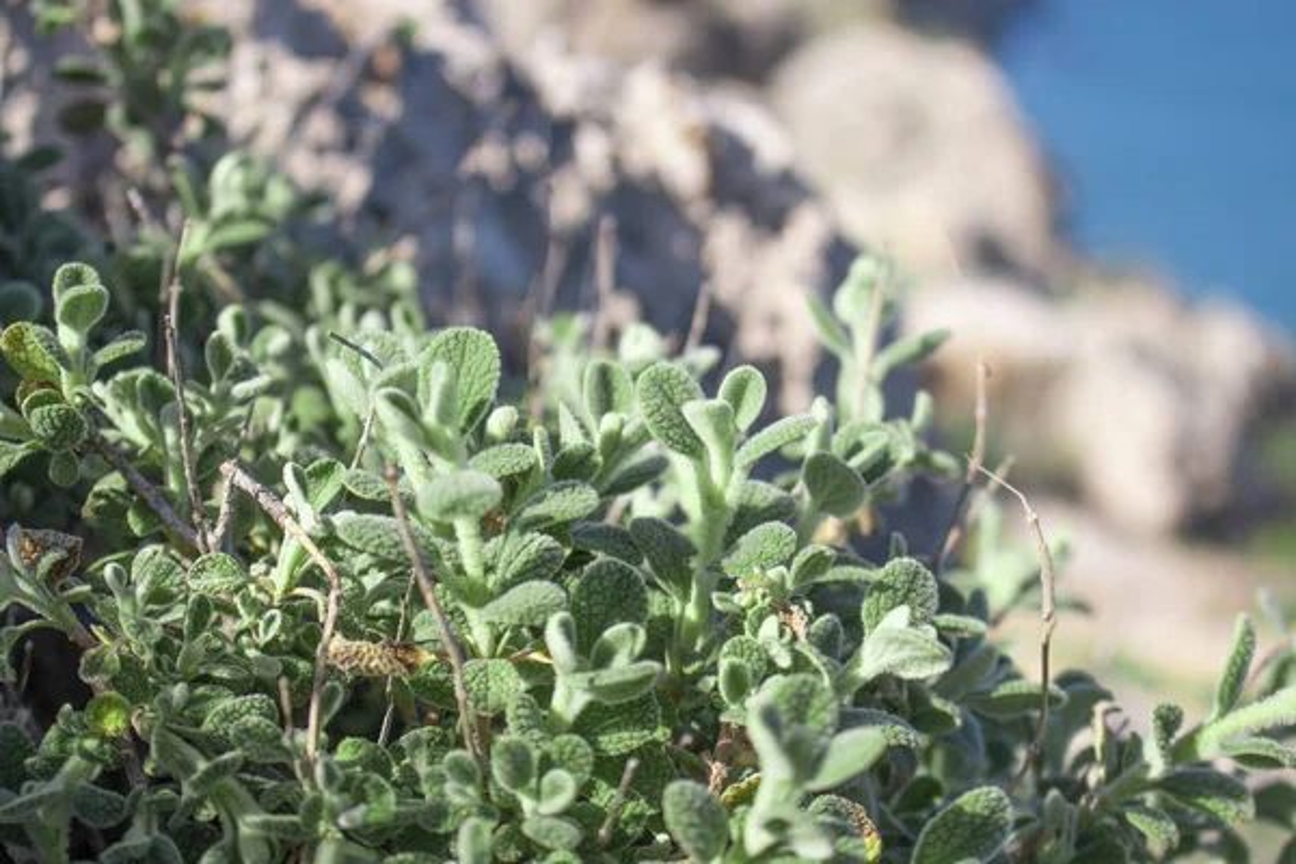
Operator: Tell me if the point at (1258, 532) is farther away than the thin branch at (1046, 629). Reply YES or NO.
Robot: YES.
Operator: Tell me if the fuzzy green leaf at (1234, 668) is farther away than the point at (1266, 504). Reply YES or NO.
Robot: NO.
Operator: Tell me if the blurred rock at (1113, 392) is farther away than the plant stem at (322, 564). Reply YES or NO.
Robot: YES.
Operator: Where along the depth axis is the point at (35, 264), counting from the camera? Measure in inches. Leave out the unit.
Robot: 28.7
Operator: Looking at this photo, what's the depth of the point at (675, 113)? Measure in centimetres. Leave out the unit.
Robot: 105.2
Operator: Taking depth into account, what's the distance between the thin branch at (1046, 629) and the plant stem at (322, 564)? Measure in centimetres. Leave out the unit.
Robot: 21.3
